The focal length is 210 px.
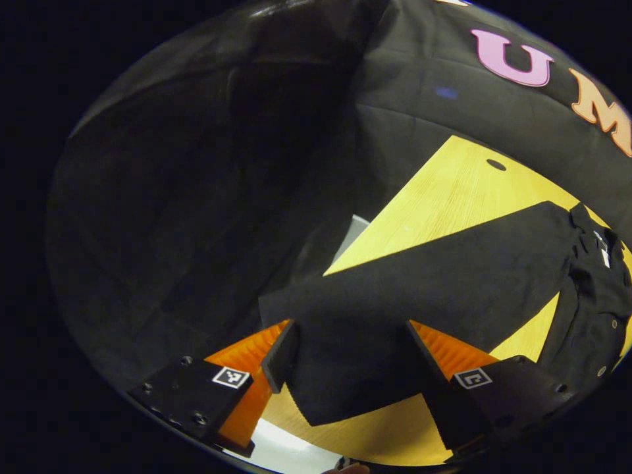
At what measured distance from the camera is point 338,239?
0.89 m

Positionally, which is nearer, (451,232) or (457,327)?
(457,327)

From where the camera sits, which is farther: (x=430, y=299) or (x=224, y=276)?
(x=224, y=276)

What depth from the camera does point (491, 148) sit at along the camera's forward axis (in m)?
0.45

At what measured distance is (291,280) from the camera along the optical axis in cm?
67.0

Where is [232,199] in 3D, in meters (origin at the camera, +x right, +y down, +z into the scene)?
(-0.174, -0.085, 0.398)

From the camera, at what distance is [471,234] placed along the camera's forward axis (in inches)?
6.80

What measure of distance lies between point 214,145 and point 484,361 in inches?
17.34

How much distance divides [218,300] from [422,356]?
17.73 inches

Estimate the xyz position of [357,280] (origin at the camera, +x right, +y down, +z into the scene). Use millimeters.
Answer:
(31, 38, 153)

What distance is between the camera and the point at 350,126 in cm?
70.6

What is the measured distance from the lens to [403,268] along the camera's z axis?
0.16 m

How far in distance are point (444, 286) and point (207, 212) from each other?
392mm

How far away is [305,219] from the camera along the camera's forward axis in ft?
2.13

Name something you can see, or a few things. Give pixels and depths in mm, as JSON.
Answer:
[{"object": "table", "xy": [451, 198], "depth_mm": 216}]

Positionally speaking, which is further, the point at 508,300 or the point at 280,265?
the point at 280,265

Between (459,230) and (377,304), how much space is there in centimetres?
12.8

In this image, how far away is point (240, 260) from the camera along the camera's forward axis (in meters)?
0.46
